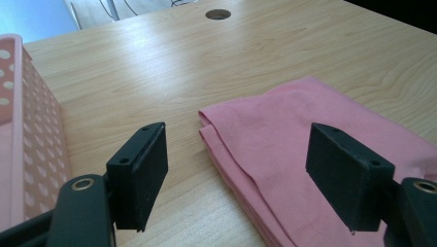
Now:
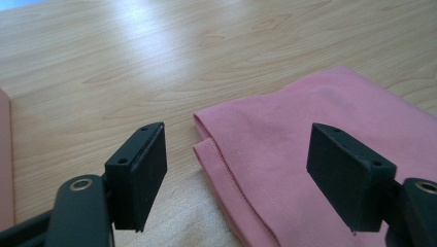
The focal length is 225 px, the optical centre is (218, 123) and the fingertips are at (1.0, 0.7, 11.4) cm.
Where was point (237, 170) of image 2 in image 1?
[234, 150]
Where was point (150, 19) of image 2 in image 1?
[162, 43]
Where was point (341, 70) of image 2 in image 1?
[309, 79]
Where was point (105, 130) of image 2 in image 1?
[132, 124]
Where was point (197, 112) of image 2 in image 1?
[201, 109]
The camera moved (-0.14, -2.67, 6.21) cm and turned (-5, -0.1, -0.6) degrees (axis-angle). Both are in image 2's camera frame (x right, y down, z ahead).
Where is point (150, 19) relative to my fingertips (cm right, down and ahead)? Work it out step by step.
Same point in image 1: (162, 43)
Lens distortion: small
With the camera's turn undone = (162, 43) rotated by (5, 0.1, 0.6) degrees = (161, 20)
Disparity in x = 161 − 150 = 11 px
Pixels from centre = 161 − 218 = -57 px
Depth = (focal length × move right − pixels from centre × move ahead) / disparity = (225 × (-0.14) − (-57) × 6.21) / 11 = (-31.5 − (-353.97)) / 11 = 322.47 / 11 = 29.3 cm
Right of the camera ≈ -8.9 cm
Down from the camera ≈ -13.8 cm
Offset = (right, down, depth) − fingertips = (-8.9, -13.8, 29.3) − (1.0, 0.7, 11.4) = (-9.9, -14.5, 17.9) cm
Between the fingers? no
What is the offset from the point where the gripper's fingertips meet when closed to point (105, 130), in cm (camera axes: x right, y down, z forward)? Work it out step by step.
Same point in image 1: (132, 124)
Lens distortion: small
With the camera's turn undone = (132, 124) rotated by (5, 0.1, 0.6) degrees = (132, 103)
Disparity in x = 132 − 105 = 27 px
Pixels from centre = 132 − 218 = -86 px
Depth = (focal length × move right − pixels from centre × move ahead) / disparity = (225 × (-0.14) − (-86) × 6.21) / 27 = (-31.5 − (-534.06)) / 27 = 502.56 / 27 = 18.6 cm
Right of the camera = (x − centre x) × depth / focal length = (105 − 218) × 18.6 / 225 = -9.3 cm
Down from the camera = (y − centre y) × depth / focal length = (130 − 123) × 18.6 / 225 = 0.6 cm
Offset = (right, down, depth) − fingertips = (-9.3, 0.6, 18.6) − (1.0, 0.7, 11.4) = (-10.3, -0.1, 7.2) cm
Between the fingers? no
